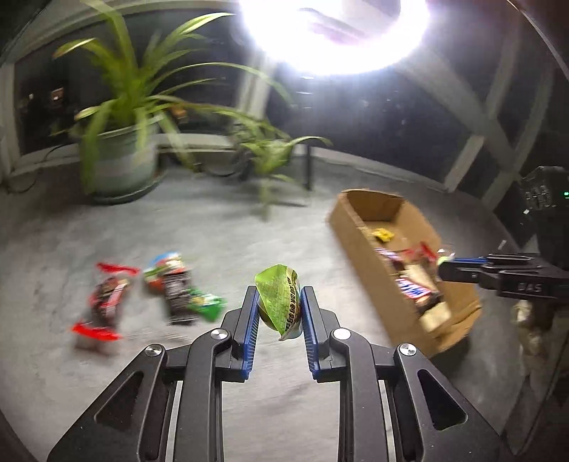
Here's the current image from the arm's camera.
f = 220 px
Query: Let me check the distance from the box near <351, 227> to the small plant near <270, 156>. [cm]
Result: approx. 15.2 centimeters
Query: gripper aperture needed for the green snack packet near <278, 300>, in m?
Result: approx. 0.020 meters
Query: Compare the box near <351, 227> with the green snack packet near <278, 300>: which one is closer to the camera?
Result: the green snack packet
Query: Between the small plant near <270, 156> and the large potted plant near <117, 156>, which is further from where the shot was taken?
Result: the small plant
